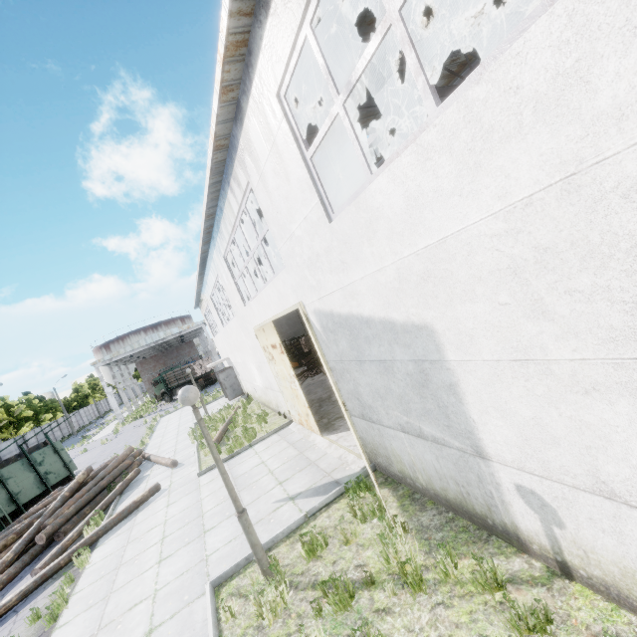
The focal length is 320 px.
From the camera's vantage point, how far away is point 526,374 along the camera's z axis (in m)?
2.99

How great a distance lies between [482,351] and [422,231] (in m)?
1.41

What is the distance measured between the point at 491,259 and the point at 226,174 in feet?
24.0

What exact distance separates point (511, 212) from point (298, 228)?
3.92m

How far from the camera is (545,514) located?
11.2ft

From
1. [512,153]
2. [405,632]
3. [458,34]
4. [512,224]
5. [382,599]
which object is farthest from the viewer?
[458,34]

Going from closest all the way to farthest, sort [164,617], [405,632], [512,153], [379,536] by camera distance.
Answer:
[512,153] → [405,632] → [379,536] → [164,617]

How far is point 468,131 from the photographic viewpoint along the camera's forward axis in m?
2.60

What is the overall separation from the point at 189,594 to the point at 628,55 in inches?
333

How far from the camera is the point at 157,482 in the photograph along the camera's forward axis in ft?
37.4

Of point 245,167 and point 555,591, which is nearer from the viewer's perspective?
point 555,591

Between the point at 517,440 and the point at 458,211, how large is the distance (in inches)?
96.9

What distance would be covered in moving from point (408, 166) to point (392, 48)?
580 cm

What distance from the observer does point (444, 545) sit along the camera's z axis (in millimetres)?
4504

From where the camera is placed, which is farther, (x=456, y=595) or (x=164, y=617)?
(x=164, y=617)

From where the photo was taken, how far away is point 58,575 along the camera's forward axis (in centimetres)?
837

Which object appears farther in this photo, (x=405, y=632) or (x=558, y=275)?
(x=405, y=632)

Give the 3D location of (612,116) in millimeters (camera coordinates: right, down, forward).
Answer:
(1722, -1180, 1865)

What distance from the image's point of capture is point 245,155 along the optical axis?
6680 millimetres

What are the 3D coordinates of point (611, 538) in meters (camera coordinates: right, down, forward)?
(2.65, 1.99, 2.88)

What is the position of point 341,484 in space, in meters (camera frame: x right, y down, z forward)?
(0.52, 3.67, 7.05)

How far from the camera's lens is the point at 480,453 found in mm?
3949

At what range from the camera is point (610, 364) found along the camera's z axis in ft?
7.74
